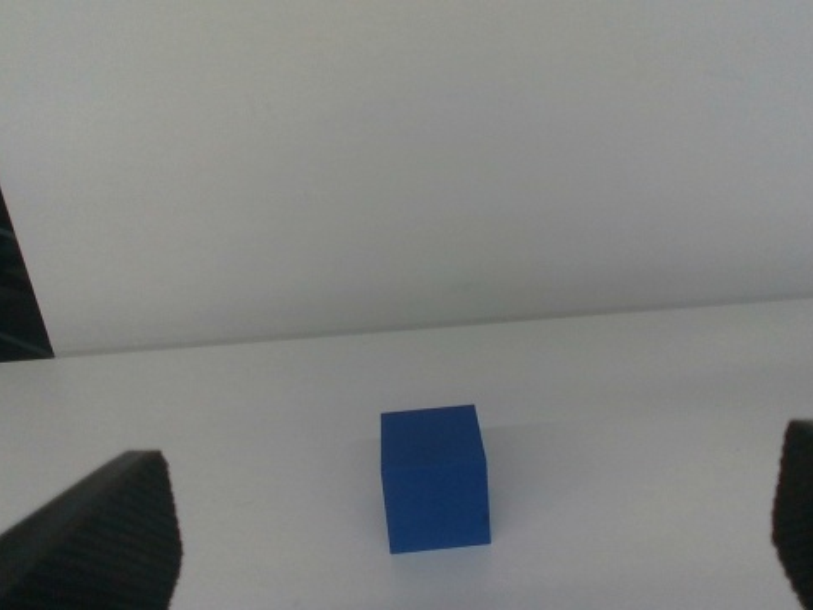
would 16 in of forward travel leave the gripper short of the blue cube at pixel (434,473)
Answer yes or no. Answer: no
